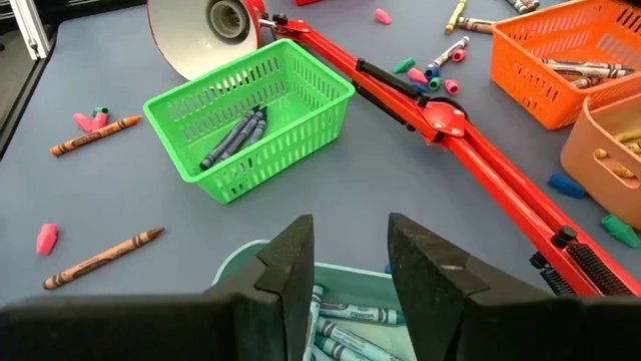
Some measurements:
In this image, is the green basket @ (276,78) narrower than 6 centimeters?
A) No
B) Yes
A
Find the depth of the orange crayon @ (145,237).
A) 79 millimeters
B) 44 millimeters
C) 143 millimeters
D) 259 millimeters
D
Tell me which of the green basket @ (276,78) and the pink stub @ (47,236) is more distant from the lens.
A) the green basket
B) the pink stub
A
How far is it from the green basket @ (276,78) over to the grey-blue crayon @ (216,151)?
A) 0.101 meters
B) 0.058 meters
A
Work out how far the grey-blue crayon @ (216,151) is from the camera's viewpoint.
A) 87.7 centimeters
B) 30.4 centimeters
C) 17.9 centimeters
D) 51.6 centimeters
B
